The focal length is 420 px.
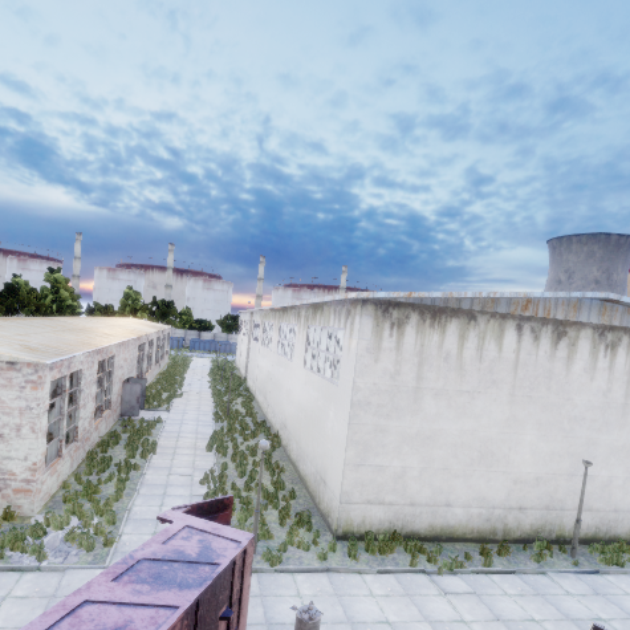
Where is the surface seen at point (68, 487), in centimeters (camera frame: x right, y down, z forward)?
(-922, 649, 1441)

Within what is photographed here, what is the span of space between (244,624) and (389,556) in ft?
23.8

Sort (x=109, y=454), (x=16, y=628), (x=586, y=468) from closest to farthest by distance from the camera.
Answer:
(x=16, y=628) < (x=586, y=468) < (x=109, y=454)

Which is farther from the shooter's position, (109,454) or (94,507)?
(109,454)

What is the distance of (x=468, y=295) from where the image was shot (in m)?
14.0

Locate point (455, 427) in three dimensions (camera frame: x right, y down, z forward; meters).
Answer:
(4.65, 3.91, 14.56)

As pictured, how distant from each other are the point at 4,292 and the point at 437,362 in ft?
172

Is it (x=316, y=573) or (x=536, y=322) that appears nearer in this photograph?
(x=316, y=573)

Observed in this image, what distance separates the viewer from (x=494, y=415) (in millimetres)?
14918

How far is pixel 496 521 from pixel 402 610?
6.14m

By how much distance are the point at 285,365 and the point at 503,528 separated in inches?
532

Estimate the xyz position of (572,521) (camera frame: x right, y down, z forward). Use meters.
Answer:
(9.19, 7.60, 15.71)

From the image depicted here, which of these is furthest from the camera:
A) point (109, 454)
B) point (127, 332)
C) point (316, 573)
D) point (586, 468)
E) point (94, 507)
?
point (127, 332)

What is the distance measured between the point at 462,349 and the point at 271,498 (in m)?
8.79

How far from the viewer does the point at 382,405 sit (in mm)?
13908

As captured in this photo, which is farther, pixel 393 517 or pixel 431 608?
pixel 393 517

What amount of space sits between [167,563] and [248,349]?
137ft

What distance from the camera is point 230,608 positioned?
6386mm

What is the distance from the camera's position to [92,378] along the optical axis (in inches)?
718

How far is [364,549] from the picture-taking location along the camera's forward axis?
1316cm

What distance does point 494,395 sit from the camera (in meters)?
14.9

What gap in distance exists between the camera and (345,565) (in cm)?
1207

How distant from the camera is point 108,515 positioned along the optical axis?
12344mm
